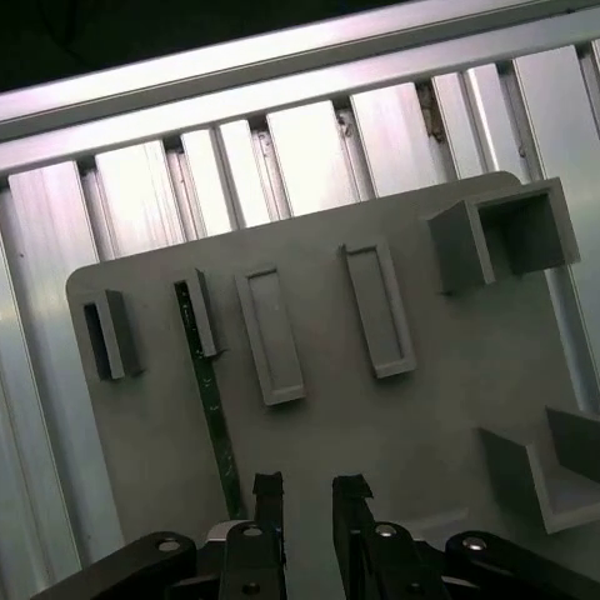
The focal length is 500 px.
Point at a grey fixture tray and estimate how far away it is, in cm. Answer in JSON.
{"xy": [336, 359], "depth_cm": 21.4}
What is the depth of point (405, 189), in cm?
22.5
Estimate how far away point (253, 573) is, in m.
0.093
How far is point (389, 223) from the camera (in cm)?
21.7
